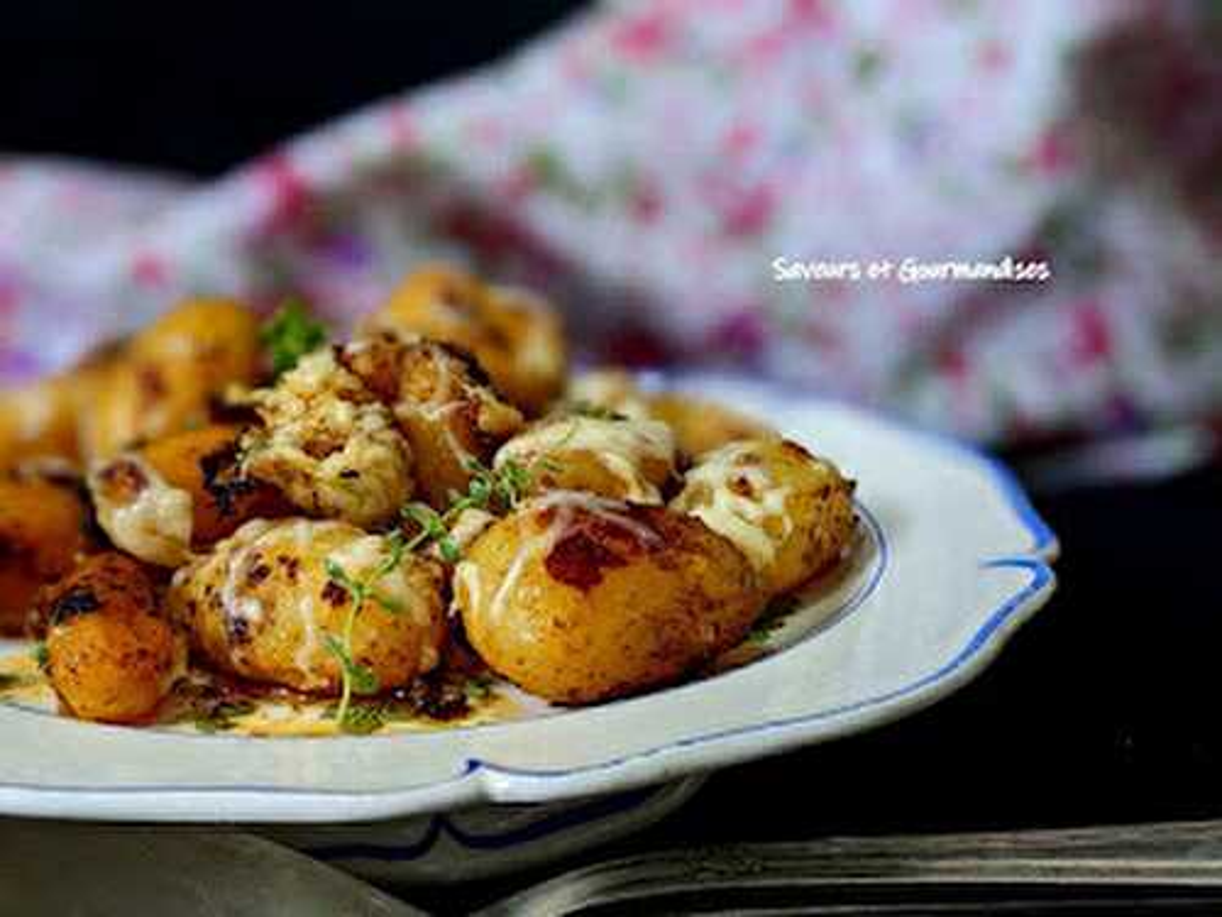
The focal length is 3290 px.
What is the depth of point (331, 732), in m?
0.54
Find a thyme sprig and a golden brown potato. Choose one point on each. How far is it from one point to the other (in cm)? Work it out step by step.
Thyme sprig: at (355, 605), depth ≈ 53.8 cm
Golden brown potato: at (602, 597), depth ≈ 53.6 cm
Difference in the image plane ≈ 4.0 cm
Depth difference = 53.8 - 53.6 = 0.2 cm
Total distance = sqrt(difference in the image plane^2 + depth difference^2) = sqrt(4.0^2 + 0.2^2) = 4.0 cm
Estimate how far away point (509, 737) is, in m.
0.53
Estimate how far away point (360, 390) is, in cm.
58.0
